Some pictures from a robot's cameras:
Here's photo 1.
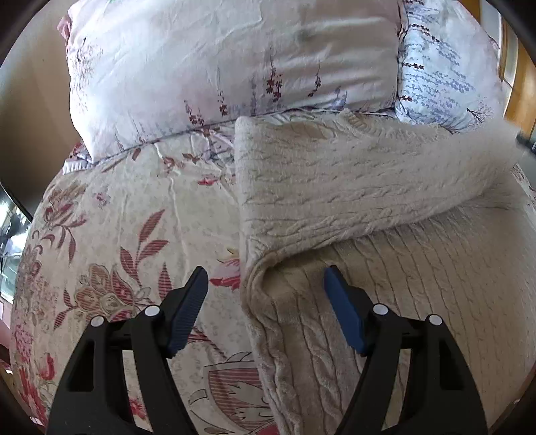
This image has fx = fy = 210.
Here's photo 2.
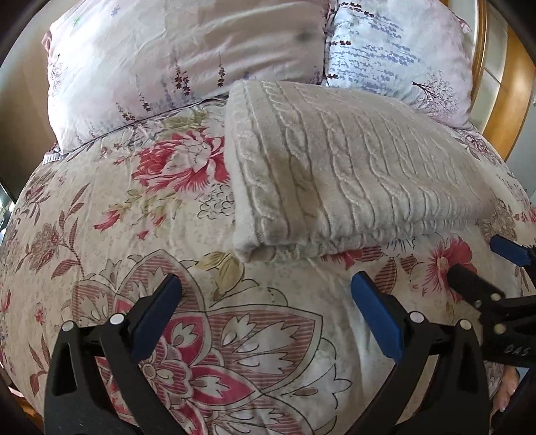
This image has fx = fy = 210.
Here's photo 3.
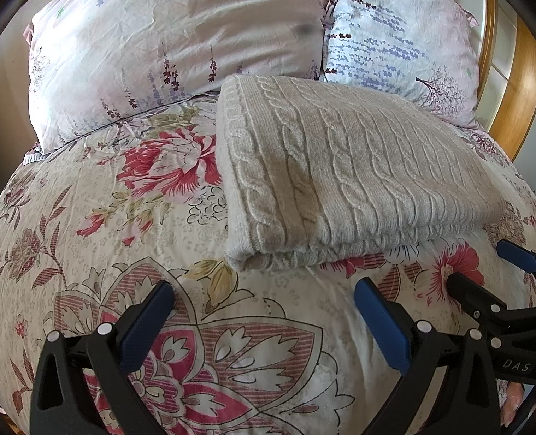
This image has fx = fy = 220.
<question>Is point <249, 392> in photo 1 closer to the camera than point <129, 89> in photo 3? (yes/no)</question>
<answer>yes</answer>
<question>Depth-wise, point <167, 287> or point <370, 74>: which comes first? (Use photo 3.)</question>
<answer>point <167, 287></answer>
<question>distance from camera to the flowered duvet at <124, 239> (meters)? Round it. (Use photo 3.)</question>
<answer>0.13</answer>
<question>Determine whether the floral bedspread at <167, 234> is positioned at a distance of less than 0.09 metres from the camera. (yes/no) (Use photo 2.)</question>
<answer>no</answer>
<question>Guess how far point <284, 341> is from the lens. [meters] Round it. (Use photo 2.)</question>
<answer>0.09</answer>
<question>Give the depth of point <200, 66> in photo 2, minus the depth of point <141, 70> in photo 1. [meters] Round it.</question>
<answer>0.06</answer>
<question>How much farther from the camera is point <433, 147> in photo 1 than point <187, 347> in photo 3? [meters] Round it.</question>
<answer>0.12</answer>
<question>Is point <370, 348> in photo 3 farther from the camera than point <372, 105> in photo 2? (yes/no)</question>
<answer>no</answer>
